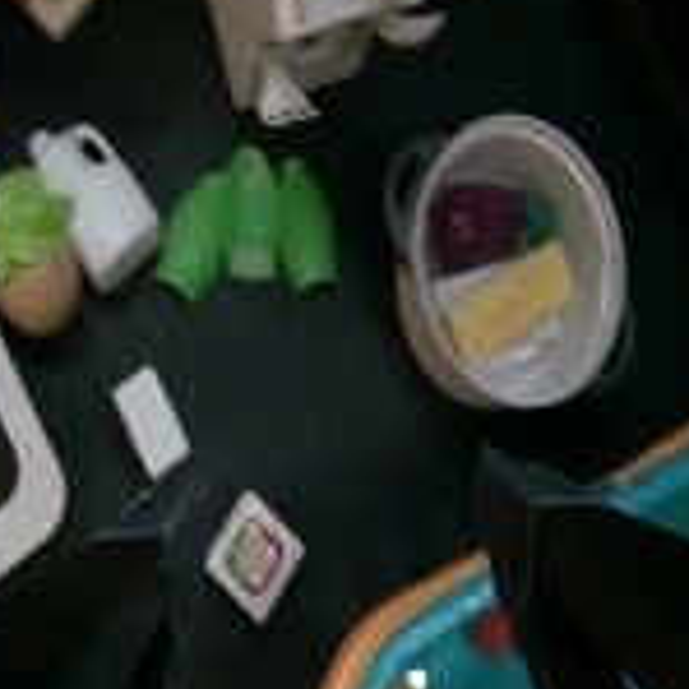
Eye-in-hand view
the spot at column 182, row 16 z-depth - 407 millimeters.
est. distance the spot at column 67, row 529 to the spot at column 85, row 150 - 143 millimeters.
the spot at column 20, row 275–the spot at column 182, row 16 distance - 148 millimeters.
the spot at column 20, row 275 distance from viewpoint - 332 millimeters.
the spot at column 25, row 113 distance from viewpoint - 378 millimeters.
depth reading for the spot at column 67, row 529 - 351 millimeters.
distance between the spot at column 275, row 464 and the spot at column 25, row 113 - 191 millimeters.
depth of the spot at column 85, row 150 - 367 millimeters.
